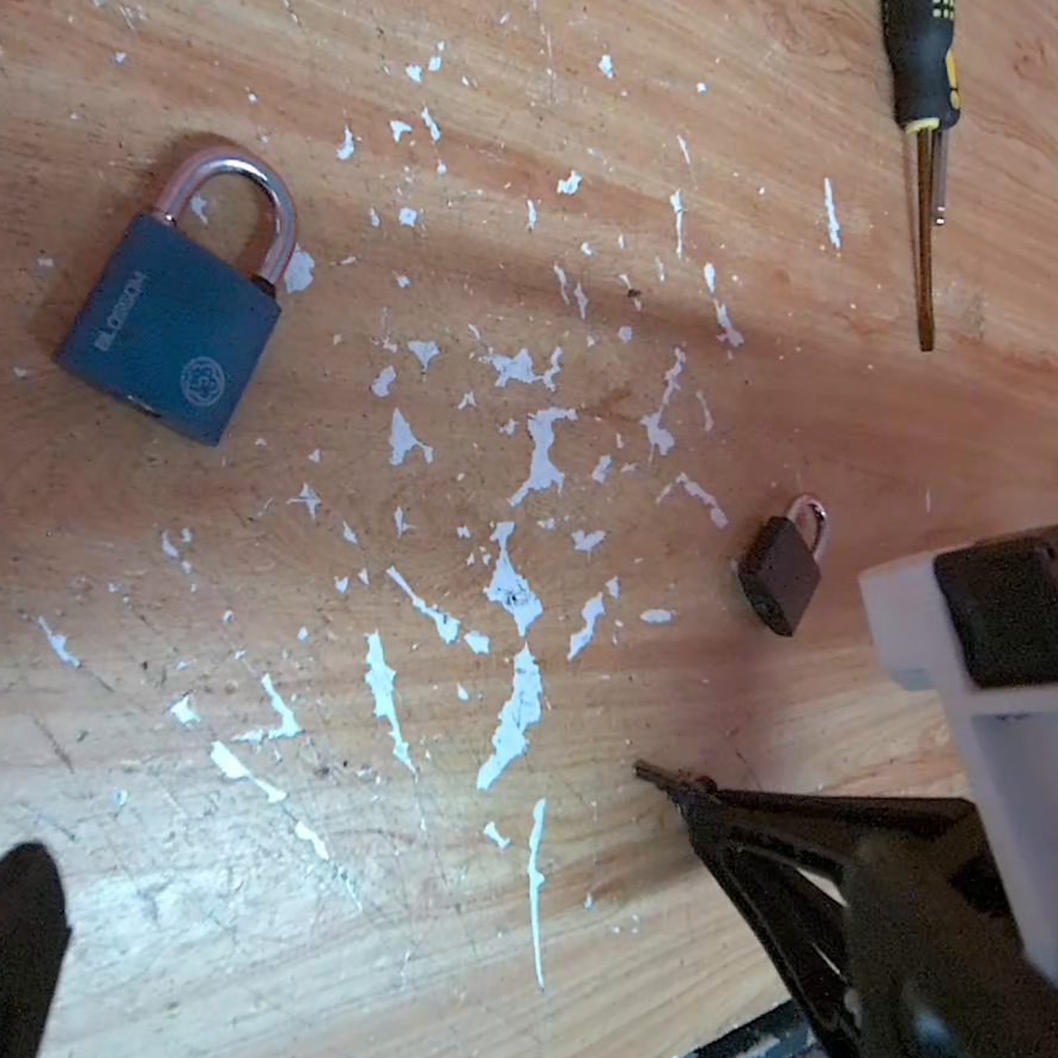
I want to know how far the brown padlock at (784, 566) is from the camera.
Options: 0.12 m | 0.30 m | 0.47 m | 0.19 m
0.30 m

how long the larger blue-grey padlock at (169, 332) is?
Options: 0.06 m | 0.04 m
0.06 m

